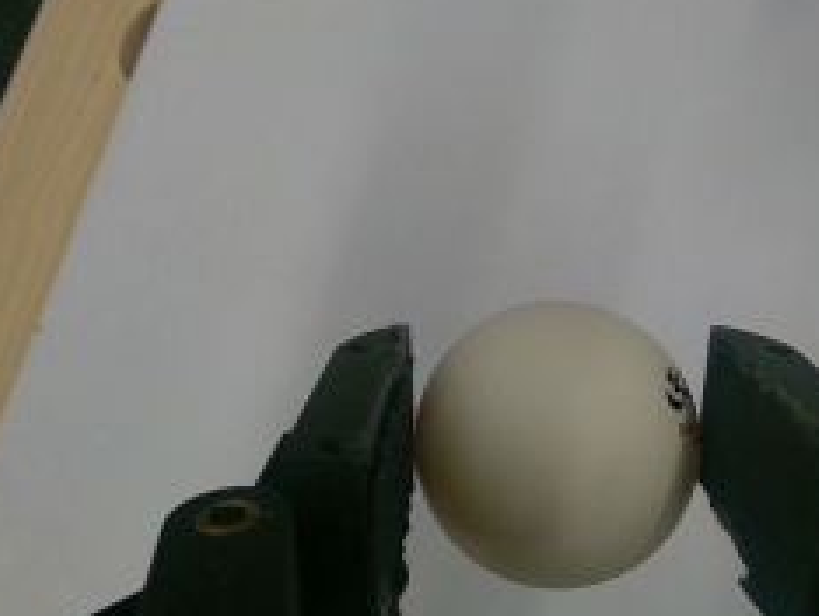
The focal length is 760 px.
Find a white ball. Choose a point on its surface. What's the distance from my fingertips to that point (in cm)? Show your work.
Where the fingertips would meet: at (558, 390), depth ≈ 11.4 cm
White ball: at (558, 442), depth ≈ 8.3 cm
Ahead = object depth - fingertip depth = 8.3 - 11.4 = -3.1 cm
Right of the fingertips ≈ -0.3 cm
Down from the fingertips ≈ 0.4 cm
Total distance = √(ahead² + right² + down²) = √((-3.1)² + (-0.3)² + 0.4²) = 3.1 cm
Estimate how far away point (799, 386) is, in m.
0.082
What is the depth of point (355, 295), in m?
0.295
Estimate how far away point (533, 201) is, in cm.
28.5
